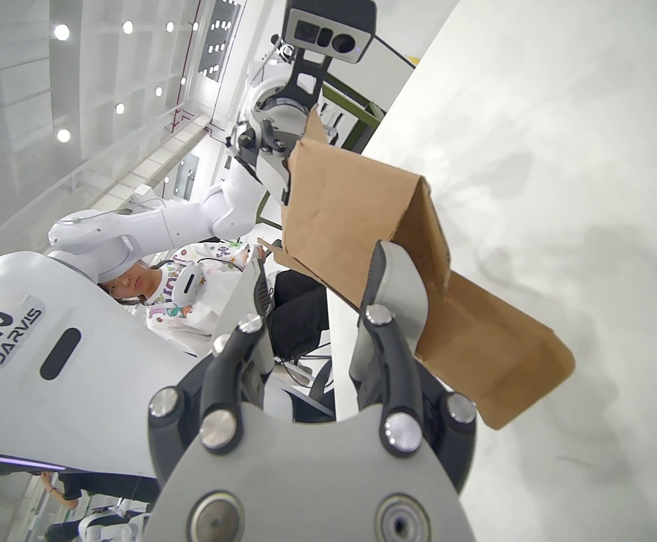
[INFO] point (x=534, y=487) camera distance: 0.15 m
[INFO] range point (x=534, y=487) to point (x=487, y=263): 0.18 m
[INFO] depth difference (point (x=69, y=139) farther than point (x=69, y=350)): 3.20 m
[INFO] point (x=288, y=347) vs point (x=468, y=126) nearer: point (x=468, y=126)
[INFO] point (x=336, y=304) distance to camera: 0.52 m
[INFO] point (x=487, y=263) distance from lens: 0.25 m
